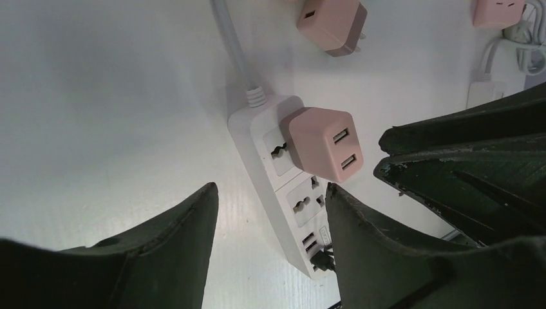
1. So which is further, the spot at pixel [459, 147] or the pink cube-shaped USB charger plug @ [320, 143]?
the pink cube-shaped USB charger plug @ [320, 143]
2. How far does the white counter @ [96, 96] lie from the point of view of this shot? No need to be exact.
The camera is 0.15 meters from the white counter @ [96, 96].
3. What's the length of the vector from the white counter @ [96, 96] to the white plastic power strip @ [281, 183]? No need to be exact.
Around 0.13 meters, point to point.
4. Which of these is closer to the viewer: the white plastic power strip @ [281, 183] or the spot at pixel [485, 174]?
The spot at pixel [485, 174] is the nearer one.
5. In this picture, how far from the camera is the spot at pixel [227, 35]? No need to be exact.
The depth is 0.19 meters.
